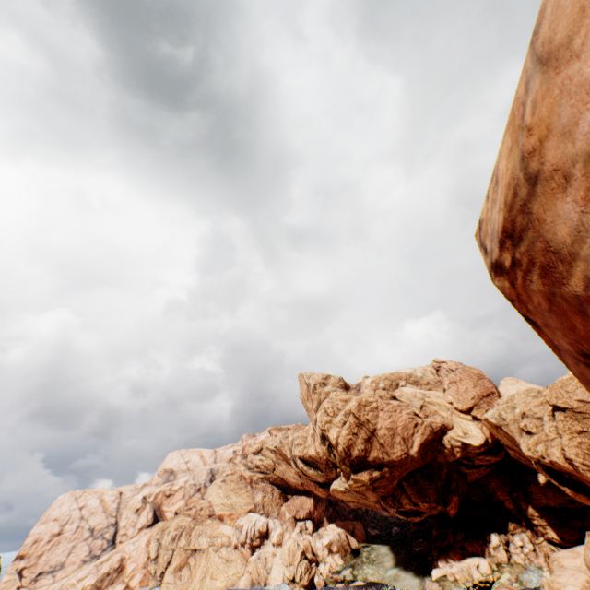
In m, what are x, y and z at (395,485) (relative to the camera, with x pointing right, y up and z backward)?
(20.65, -38.94, -60.34)

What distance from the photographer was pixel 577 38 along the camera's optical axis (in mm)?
2090

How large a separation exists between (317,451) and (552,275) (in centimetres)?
8314

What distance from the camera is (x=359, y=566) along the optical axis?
6800 cm

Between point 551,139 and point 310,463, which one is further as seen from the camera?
point 310,463

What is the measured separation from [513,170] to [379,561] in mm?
92066

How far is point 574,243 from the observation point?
2.45 m

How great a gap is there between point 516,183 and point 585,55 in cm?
122

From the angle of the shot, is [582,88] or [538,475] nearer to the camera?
[582,88]

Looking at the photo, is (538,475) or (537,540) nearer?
(537,540)

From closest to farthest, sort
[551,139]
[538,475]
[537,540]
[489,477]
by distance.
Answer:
1. [551,139]
2. [537,540]
3. [538,475]
4. [489,477]

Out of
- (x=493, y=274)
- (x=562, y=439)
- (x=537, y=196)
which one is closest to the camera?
(x=537, y=196)

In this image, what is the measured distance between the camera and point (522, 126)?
2916 millimetres

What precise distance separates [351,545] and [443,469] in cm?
3624

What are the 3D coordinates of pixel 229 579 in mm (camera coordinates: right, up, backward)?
(-16562, -71461, -74125)

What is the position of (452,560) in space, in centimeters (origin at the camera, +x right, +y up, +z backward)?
(3020, -5111, -5669)

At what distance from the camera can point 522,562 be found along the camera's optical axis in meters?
54.6

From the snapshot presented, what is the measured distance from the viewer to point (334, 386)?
71.7 m

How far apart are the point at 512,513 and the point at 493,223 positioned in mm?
84659

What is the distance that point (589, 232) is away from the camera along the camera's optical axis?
89.7 inches

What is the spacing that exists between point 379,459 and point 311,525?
39721 mm

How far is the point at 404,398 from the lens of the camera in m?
64.8

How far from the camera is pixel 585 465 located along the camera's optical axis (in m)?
32.8
